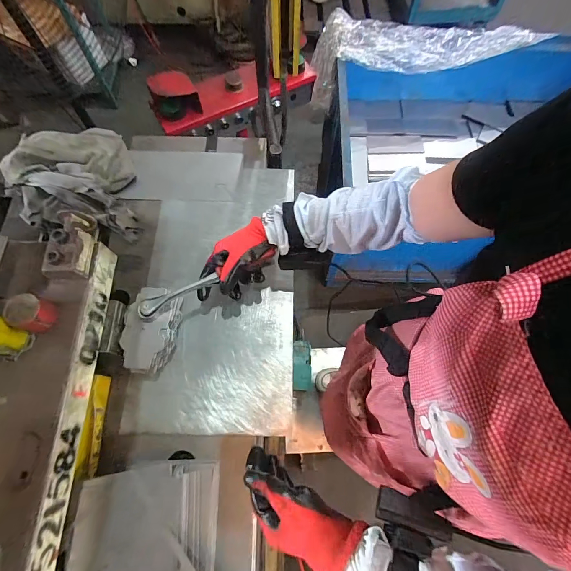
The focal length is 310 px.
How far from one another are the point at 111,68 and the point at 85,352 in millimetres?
2469

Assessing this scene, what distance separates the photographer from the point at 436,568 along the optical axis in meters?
0.291

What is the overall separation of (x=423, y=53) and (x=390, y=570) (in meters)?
1.700

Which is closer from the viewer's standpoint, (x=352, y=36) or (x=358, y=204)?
(x=358, y=204)

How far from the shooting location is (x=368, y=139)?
1.461 metres

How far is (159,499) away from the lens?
39.5 cm

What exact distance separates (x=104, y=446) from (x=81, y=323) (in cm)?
19.0

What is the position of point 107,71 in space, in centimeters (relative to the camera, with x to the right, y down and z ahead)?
(-117.4, -141.5, 207.1)

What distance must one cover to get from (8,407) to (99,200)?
382 mm

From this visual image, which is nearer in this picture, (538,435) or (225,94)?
(538,435)

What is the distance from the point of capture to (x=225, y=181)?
0.657 metres

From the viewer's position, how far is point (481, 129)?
4.940ft

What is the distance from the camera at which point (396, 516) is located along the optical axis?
30.8cm

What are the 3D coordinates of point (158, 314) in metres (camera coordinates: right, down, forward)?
(-0.193, 0.043, 0.484)

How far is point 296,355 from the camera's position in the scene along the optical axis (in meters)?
1.233

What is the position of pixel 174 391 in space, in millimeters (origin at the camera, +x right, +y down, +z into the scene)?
(-175, 167, 504)

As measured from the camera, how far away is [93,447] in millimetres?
442

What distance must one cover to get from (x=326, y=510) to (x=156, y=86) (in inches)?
43.86

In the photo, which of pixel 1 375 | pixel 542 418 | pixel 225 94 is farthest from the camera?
pixel 225 94

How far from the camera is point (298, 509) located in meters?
0.322

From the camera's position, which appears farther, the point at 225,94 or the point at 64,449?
the point at 225,94

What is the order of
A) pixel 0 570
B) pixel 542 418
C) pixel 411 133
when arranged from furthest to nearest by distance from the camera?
pixel 411 133
pixel 0 570
pixel 542 418

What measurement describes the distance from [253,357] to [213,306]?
0.367ft
